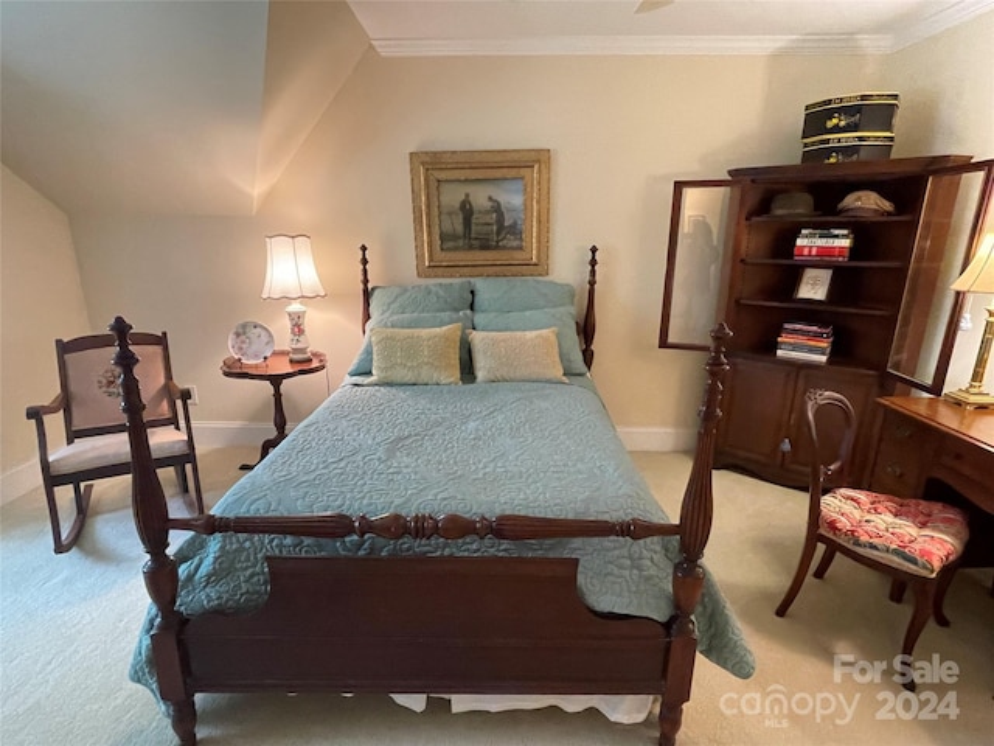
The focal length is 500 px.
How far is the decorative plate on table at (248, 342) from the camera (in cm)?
293.4
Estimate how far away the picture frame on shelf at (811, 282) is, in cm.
280.7
